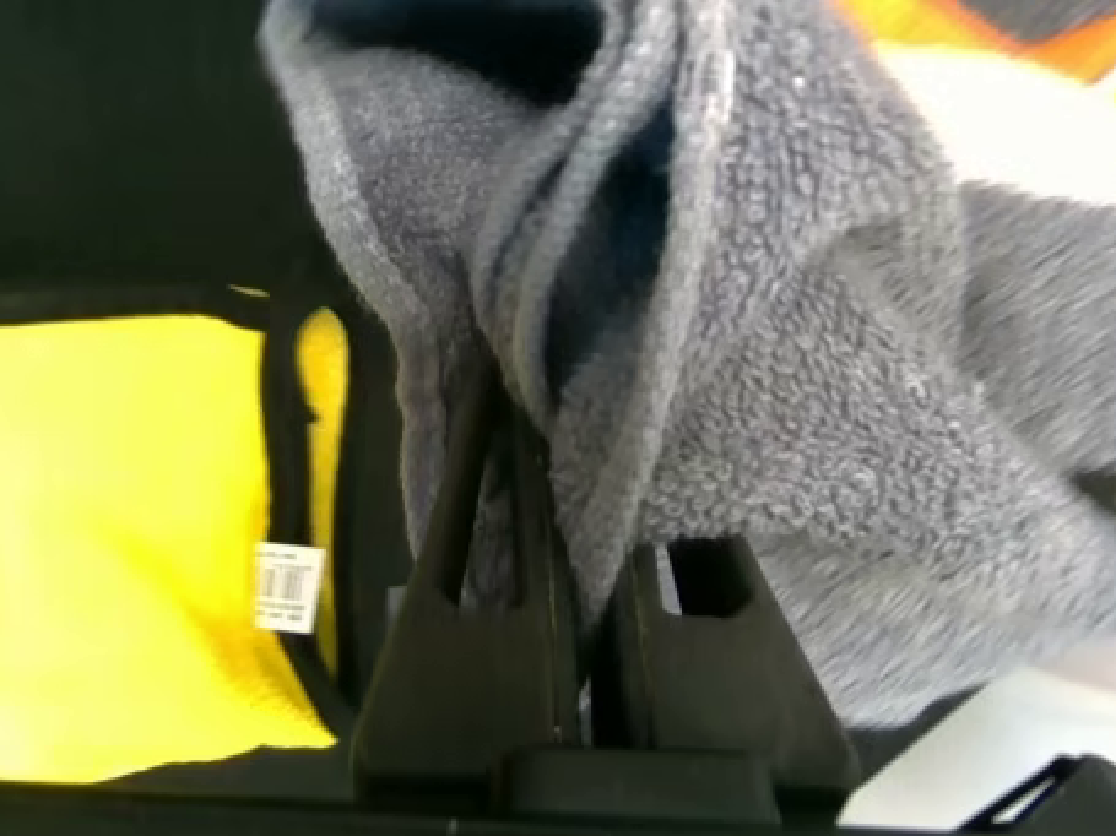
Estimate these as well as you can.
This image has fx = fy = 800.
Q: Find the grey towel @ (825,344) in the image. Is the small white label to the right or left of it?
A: Left.
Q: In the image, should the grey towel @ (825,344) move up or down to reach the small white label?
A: Down.
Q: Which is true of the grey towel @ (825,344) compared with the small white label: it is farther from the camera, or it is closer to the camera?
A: Closer.
